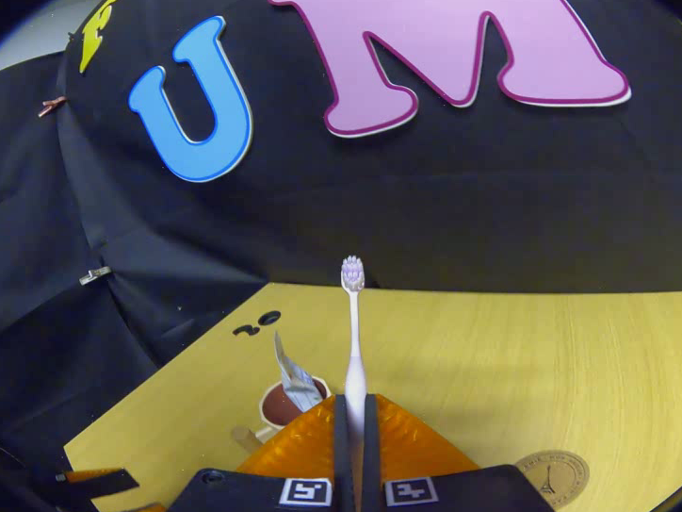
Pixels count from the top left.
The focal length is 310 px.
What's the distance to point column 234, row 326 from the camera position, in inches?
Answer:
23.7 in.
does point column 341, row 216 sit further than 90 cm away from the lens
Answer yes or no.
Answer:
No.
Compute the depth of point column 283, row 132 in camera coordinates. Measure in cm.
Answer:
40.6 cm.
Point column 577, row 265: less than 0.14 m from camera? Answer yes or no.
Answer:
No.
